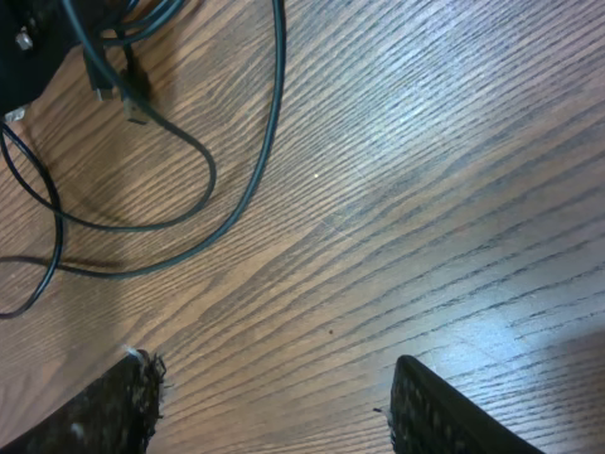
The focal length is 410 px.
How far from the camera would you say the spot at pixel 4,40 is? Reply in plain English.
Answer: It's 14.6 cm away.
How far from the camera would you say the spot at pixel 232,131 is? Reply in plain English.
Answer: It's 22.1 cm away.
How far from the camera would you say the spot at pixel 179,323 is? Reply in plain English.
Answer: It's 27.5 cm away.
How far from the camera would you say the spot at pixel 149,56 is? Reply in plain English.
Answer: It's 22.7 cm away.
